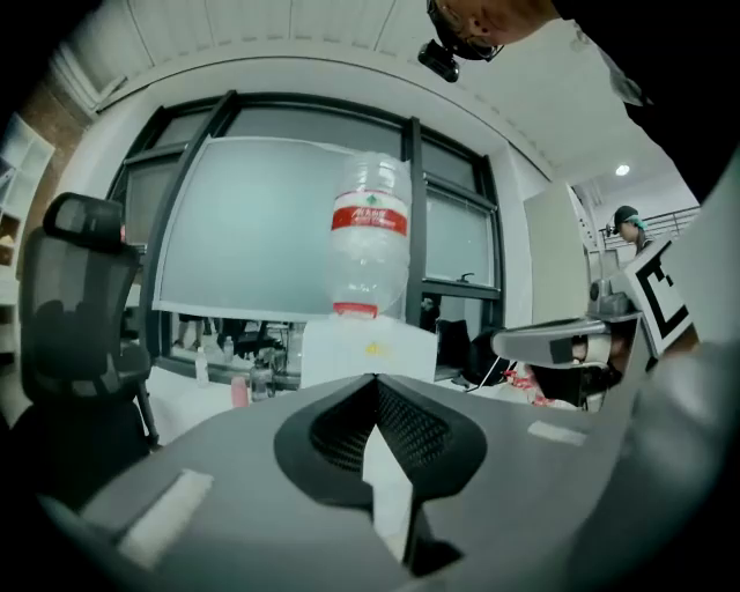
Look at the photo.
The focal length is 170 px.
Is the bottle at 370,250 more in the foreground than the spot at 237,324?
Yes.
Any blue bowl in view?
No.
